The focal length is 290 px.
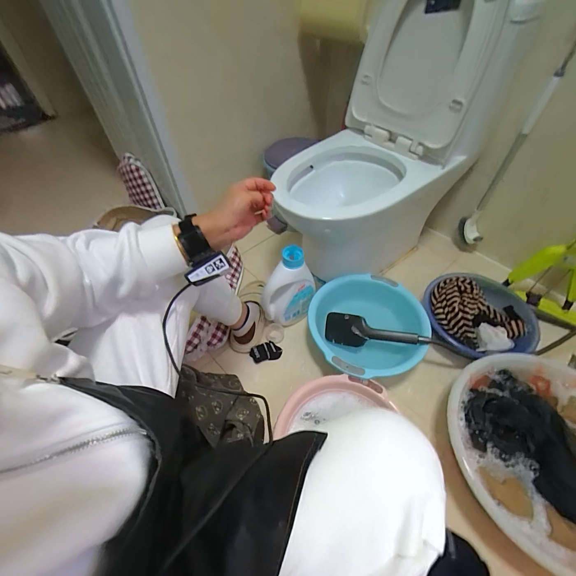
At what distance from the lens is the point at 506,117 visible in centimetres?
77.6

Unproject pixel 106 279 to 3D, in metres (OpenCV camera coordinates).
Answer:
(-0.235, -0.010, 0.380)

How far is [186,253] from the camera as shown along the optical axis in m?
0.435

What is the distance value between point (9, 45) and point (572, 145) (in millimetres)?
2474

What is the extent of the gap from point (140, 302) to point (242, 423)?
348mm

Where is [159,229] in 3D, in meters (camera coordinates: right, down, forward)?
(-0.186, -0.084, 0.425)

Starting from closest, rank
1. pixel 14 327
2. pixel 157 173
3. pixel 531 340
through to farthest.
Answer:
pixel 14 327
pixel 531 340
pixel 157 173

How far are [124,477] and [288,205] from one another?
0.576m

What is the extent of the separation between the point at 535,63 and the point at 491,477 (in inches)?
36.22

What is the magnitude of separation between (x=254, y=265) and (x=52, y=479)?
0.971m

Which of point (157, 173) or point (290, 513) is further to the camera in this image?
point (157, 173)

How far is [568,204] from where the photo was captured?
887 mm

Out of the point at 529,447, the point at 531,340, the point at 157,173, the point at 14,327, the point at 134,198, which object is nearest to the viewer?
the point at 14,327

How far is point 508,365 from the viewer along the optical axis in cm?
69.6

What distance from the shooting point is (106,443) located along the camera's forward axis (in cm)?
21.2

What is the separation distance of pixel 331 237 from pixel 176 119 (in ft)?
1.939

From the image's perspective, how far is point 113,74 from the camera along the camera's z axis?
755 millimetres

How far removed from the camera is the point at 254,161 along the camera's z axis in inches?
38.75

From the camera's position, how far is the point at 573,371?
676 millimetres

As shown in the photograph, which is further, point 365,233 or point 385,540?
point 365,233

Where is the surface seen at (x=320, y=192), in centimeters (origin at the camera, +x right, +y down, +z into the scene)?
(10.0, -29.2, 89.8)

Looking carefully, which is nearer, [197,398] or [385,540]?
[385,540]

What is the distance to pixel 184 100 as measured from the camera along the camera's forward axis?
0.811 m
